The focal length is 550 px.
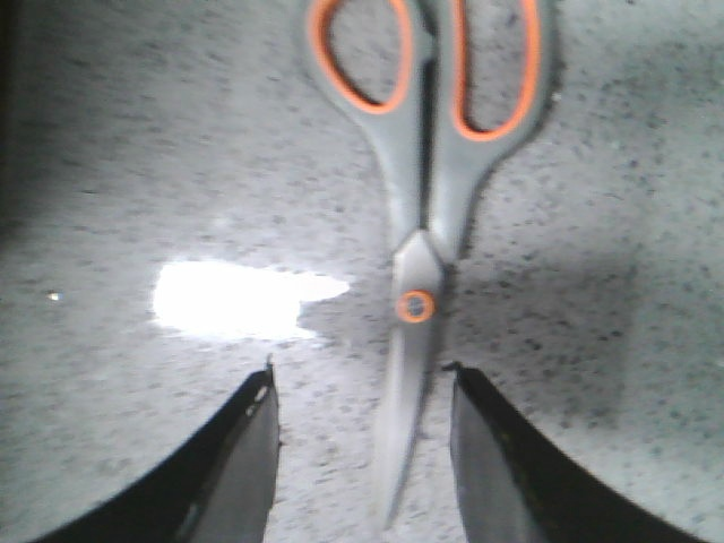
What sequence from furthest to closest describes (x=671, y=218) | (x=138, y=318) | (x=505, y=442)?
(x=138, y=318), (x=671, y=218), (x=505, y=442)

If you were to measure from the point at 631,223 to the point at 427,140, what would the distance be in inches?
2.76

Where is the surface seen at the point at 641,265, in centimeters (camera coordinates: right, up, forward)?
(8.8, -0.2, 17.8)

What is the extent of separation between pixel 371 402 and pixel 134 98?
13.5cm

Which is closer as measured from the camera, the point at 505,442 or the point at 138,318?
the point at 505,442

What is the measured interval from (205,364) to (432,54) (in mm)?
131

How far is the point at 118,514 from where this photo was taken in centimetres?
6.7

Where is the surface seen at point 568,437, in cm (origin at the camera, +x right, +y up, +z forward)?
(6.7, -5.9, 18.4)

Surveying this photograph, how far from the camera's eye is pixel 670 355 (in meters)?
0.178

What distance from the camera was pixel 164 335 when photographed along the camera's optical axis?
20.1 cm

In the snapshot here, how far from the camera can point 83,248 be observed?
202 mm

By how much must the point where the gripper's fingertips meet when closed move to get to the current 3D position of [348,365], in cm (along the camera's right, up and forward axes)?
(-0.7, -0.5, 7.6)

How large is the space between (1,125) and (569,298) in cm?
20.8

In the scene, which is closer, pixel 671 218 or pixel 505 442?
pixel 505 442

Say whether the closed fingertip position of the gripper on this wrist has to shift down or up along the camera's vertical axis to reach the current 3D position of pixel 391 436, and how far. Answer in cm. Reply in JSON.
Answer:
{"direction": "down", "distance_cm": 2.8}

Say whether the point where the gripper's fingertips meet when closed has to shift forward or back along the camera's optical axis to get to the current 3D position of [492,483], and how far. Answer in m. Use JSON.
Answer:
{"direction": "back", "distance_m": 0.030}

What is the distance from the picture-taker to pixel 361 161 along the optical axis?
18.7 centimetres

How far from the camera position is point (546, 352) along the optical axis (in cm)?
18.3

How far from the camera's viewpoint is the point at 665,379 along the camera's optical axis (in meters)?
0.179

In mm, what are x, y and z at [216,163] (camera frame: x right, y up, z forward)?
(-52, 34, 194)

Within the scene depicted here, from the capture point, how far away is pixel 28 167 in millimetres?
203

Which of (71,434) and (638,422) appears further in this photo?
(71,434)

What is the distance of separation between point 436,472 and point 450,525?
0.062 ft

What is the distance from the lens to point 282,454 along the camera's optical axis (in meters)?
0.197

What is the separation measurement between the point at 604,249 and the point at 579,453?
6.8cm

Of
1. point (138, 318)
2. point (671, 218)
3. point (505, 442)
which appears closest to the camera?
point (505, 442)

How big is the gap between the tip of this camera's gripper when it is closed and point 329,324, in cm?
7.7
